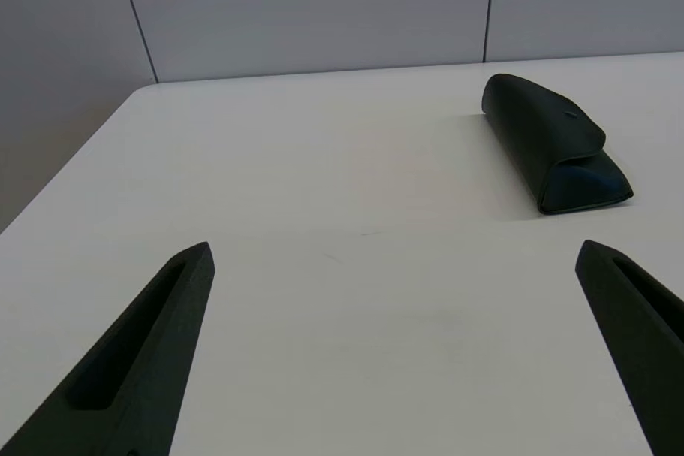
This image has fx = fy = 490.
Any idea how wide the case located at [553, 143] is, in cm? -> 6.8 cm
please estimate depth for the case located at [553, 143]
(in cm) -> 33.2 cm
